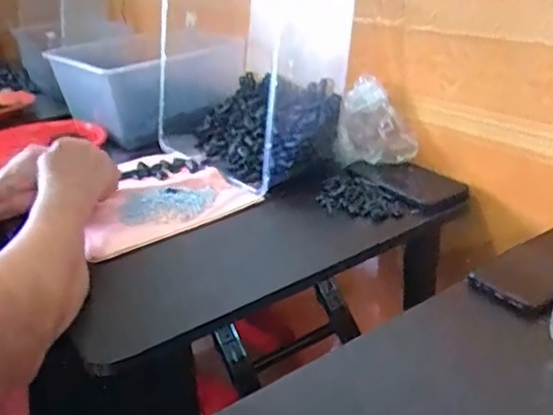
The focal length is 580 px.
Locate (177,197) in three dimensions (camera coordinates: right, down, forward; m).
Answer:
(-0.134, -0.014, 0.784)

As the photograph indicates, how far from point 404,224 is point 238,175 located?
0.271m

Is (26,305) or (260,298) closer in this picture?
(26,305)

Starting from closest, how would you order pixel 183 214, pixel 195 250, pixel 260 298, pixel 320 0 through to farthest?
pixel 260 298
pixel 195 250
pixel 183 214
pixel 320 0

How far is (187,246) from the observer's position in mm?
681

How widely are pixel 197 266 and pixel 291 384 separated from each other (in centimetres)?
22.2

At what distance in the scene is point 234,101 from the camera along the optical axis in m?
0.962

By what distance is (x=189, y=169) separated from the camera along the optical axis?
2.956ft

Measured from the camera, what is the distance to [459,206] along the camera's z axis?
70.9cm

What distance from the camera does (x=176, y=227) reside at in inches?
28.32

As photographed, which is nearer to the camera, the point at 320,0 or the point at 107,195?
the point at 107,195

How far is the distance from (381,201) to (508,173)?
0.157 meters

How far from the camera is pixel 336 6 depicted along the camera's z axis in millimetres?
994

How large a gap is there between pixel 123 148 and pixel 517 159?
0.605 meters

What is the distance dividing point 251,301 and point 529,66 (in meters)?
0.405

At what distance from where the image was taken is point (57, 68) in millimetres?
1071

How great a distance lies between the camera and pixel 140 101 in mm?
1018

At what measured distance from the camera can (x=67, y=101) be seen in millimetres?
1175

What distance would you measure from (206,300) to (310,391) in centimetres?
16.4

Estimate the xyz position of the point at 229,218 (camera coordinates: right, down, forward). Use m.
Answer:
(-0.060, 0.014, 0.736)

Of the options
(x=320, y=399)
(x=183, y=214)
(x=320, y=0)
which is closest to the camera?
(x=320, y=399)

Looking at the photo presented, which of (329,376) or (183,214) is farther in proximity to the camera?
(183,214)

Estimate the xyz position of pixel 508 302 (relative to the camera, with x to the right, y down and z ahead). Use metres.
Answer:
(0.216, 0.088, 0.538)
